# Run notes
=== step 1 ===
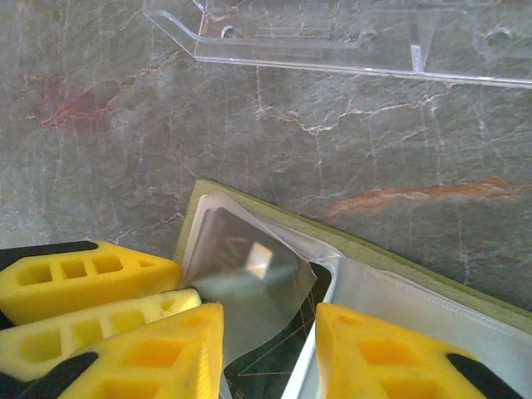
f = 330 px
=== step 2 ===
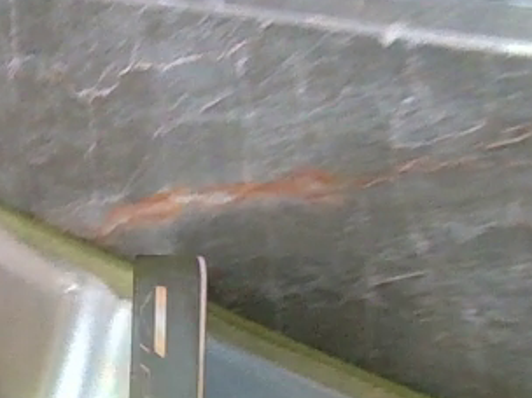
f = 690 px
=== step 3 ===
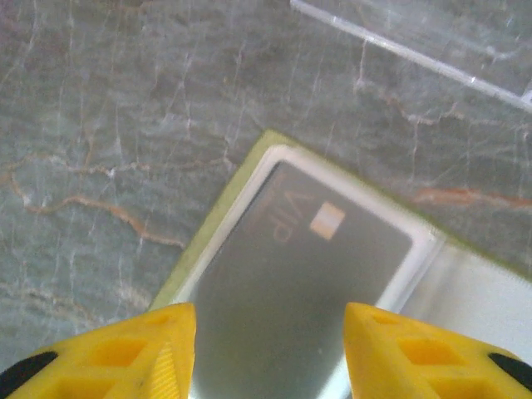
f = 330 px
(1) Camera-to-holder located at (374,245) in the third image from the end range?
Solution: It's roughly 10.8 cm from the lens.
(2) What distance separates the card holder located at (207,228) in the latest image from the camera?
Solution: 12.6 cm or so.
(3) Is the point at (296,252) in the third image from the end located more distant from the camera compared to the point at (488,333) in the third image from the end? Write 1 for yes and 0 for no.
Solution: 1
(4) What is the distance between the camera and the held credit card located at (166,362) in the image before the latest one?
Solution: I'd estimate 9.9 cm.
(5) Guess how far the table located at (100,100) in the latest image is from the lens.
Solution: That's 14.2 cm.
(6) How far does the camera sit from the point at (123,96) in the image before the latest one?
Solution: About 14.9 cm from the camera.
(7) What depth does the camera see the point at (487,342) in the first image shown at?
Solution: Close to 8.5 cm.
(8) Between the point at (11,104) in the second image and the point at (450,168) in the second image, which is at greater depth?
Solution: the point at (11,104) in the second image
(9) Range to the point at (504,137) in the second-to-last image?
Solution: It's 11.4 cm away.
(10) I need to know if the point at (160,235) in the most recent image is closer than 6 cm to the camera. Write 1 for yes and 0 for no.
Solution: 0
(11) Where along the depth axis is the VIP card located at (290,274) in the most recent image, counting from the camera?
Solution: The depth is 11.4 cm.
